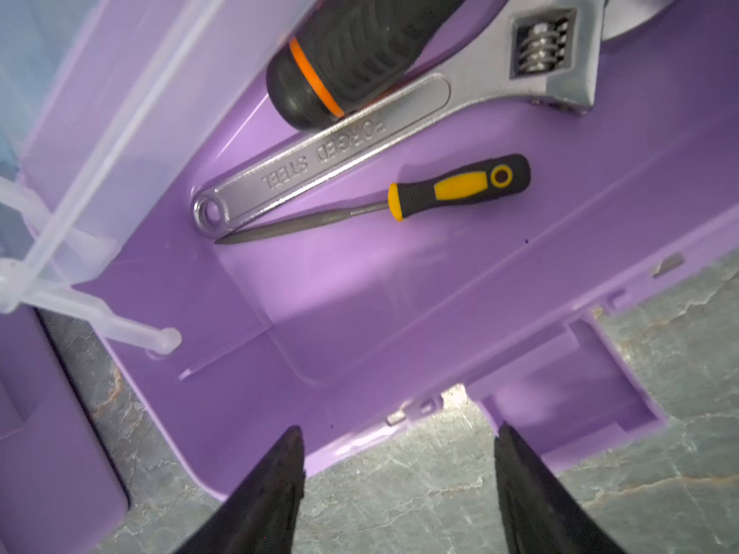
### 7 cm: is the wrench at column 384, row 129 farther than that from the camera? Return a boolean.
True

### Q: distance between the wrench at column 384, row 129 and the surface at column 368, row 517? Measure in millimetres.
215 mm

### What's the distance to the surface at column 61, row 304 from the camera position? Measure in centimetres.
11.2 cm

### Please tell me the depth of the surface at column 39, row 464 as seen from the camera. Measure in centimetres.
30.1 cm

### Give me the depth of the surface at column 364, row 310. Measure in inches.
6.7 in

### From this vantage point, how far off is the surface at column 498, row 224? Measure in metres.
0.140 m

